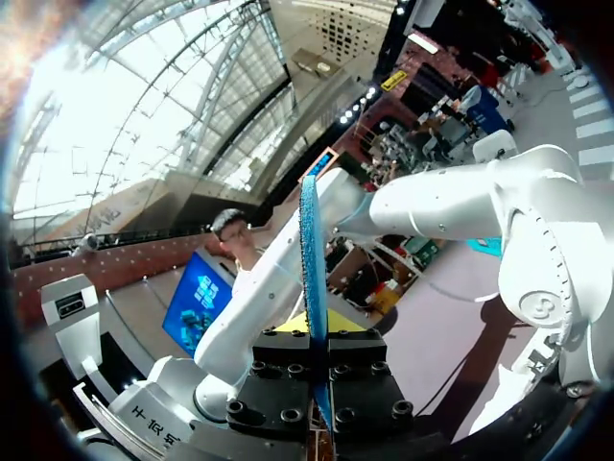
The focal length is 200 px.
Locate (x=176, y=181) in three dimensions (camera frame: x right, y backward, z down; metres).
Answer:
(-3.584, -3.953, -1.344)

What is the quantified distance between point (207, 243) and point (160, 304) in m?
2.324

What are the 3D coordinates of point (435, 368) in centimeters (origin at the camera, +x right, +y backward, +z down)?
(33.4, -42.6, 38.5)

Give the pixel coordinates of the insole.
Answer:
(312, 241)

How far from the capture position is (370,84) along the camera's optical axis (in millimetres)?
4977

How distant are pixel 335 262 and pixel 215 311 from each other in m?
1.924

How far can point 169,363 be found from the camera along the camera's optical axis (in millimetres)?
339

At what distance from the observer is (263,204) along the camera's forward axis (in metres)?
7.364

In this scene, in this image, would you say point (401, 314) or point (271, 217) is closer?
point (401, 314)

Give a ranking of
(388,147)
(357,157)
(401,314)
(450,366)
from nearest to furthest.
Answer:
(450,366) → (401,314) → (388,147) → (357,157)

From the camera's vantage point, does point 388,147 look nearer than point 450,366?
No

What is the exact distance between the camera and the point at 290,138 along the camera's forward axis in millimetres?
6134

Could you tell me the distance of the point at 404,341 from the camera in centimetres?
64.5

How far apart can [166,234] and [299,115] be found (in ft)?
16.970

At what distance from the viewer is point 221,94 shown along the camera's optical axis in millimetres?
3658

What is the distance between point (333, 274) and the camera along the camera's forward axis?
8.919ft

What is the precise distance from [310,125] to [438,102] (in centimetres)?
412.0

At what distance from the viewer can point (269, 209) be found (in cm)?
744.0
